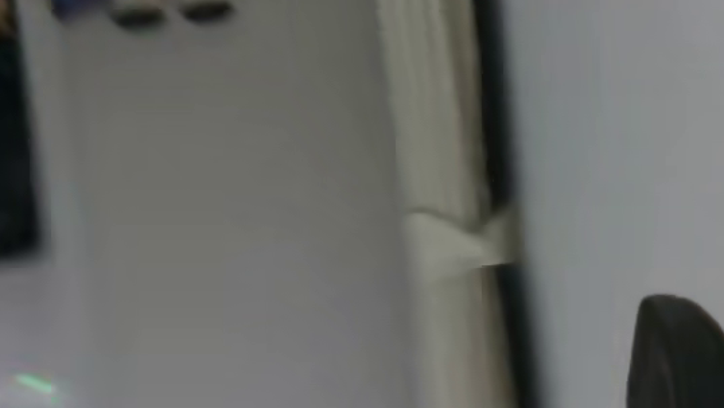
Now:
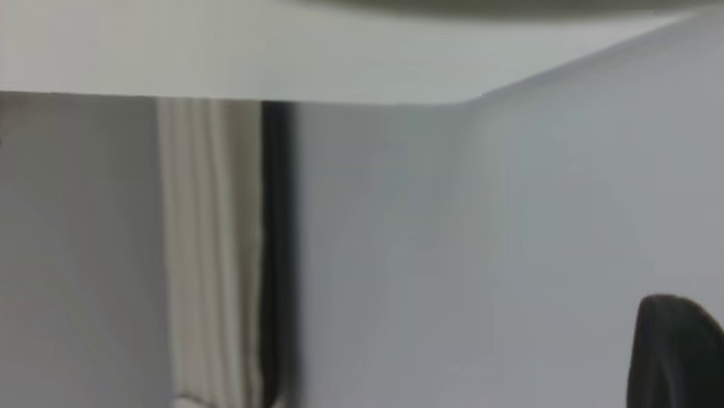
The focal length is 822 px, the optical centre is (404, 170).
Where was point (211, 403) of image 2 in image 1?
[441, 213]
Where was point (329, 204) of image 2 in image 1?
[525, 6]
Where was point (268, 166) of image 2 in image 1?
out of view
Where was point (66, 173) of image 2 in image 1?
[288, 27]
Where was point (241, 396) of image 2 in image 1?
[466, 204]
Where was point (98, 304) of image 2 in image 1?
[333, 142]
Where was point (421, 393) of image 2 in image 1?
[632, 159]
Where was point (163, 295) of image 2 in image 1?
[386, 130]
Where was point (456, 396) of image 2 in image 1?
[666, 150]
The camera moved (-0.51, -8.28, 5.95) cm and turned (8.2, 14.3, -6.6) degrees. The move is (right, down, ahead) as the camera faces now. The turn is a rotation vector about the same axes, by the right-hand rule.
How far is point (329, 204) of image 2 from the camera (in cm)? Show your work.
Match in image 1: (525, 6)
Lens distortion: small
Without the rotation = (525, 6) rotated by (-8.2, -14.3, 6.6) degrees = (329, 130)
Disparity in y = 130 - 204 = -74 px
Pixels from centre = 130 - 170 = -40 px
Depth = (focal length * move down - pixels from centre * move ahead) / disparity = (822 * (-8.28) - (-40) * 5.95) / (-74) = (-6806.16 - (-238)) / (-74) = -6568.16 / (-74) = 88.8 cm
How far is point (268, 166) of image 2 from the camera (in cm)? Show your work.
Match in image 1: out of view, so can't triangulate
Depth by eye ~ 101.1 cm
